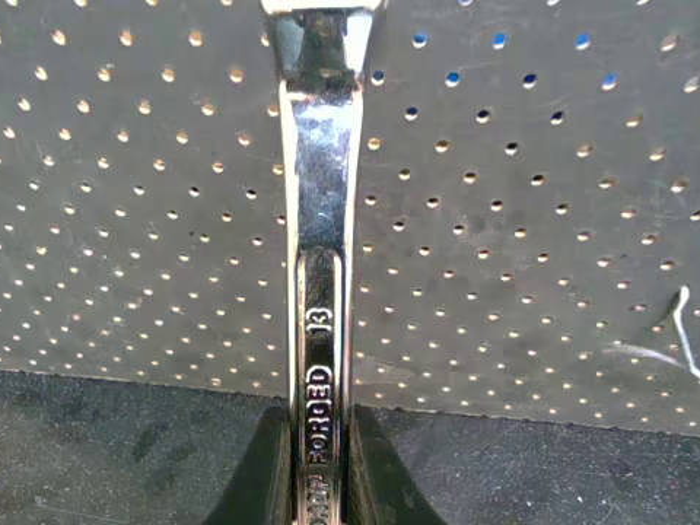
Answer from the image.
Seen from the camera, the pegboard at [69, 204] lies at a depth of 21.3 centimetres.
The distance between the camera and the surface at [484, 244] comes out to 21.4 centimetres.
From the viewpoint of this photo, the surface at [534, 454] is 28.8 centimetres away.
The distance separating the surface at [484, 244] and the pegboard at [69, 204] is roughly 19.4 centimetres.
